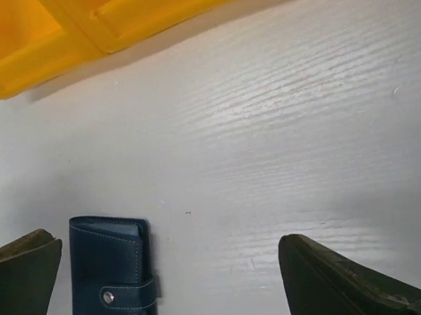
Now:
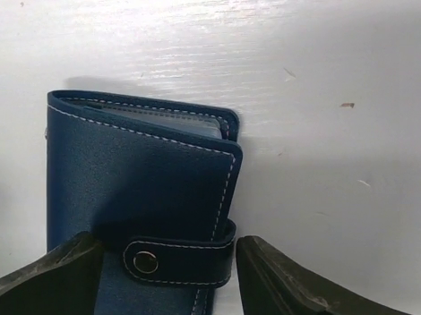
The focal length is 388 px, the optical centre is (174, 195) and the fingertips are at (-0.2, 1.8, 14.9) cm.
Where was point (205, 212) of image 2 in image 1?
[131, 270]
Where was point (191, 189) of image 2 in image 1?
[121, 257]
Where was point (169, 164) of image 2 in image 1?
[113, 248]
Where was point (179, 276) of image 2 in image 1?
[124, 304]
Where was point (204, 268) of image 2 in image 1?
[135, 299]
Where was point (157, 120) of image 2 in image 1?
[112, 227]
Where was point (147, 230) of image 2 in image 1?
[108, 280]
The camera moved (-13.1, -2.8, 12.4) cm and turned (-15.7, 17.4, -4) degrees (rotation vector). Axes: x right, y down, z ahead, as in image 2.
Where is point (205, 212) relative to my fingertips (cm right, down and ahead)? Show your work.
Match in image 1: (131, 270)
Lens distortion: small
Without the rotation = (131, 270) rotated by (15.7, -17.4, 4) degrees = (3, 156)
Shift in x = 3 - 205 = -202 px
Pixels from centre = 3 - 174 = -171 px
Depth = (focal length × move right - pixels from centre × move ahead) / shift = (388 × (-13.1) - (-171) × 12.4) / (-202) = (-5082.8 - (-2120.4)) / (-202) = -2962.4 / (-202) = 14.7 cm
Right of the camera = (x - centre x) × depth / focal length = (205 - 174) × 14.7 / 388 = 1.2 cm
Down from the camera = (y - centre y) × depth / focal length = (212 - 195) × 14.7 / 388 = 0.6 cm
Offset = (right, down, depth) - fingertips = (1.2, 0.6, 14.7) - (-0.2, 1.8, 14.9) = (1.4, -1.2, -0.2) cm
Between the fingers? maybe
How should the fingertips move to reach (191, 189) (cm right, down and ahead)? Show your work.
Match in image 1: (121, 257)
Lens distortion: small
Without the rotation = (121, 257) rotated by (15.7, -17.4, 4) degrees = (-9, 141)
Shift in x = -9 - 191 = -200 px
Pixels from centre = -9 - 174 = -183 px
Depth = (focal length × move right - pixels from centre × move ahead) / shift = (388 × (-13.1) - (-183) × 12.4) / (-200) = (-5082.8 - (-2269.2)) / (-200) = -2813.6 / (-200) = 14.1 cm
Right of the camera = (x - centre x) × depth / focal length = (191 - 174) × 14.1 / 388 = 0.6 cm
Down from the camera = (y - centre y) × depth / focal length = (189 - 195) × 14.1 / 388 = -0.2 cm
Offset = (right, down, depth) - fingertips = (0.6, -0.2, 14.1) - (-0.2, 1.8, 14.9) = (0.8, -2.0, -0.8) cm
Between the fingers? no
